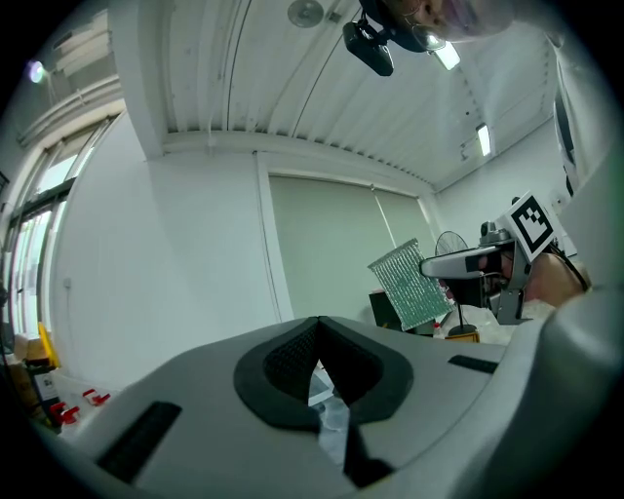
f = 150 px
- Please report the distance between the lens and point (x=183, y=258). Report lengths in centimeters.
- 83.1 centimeters
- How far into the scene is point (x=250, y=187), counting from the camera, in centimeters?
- 120.6 centimeters
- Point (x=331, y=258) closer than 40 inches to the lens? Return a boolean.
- false
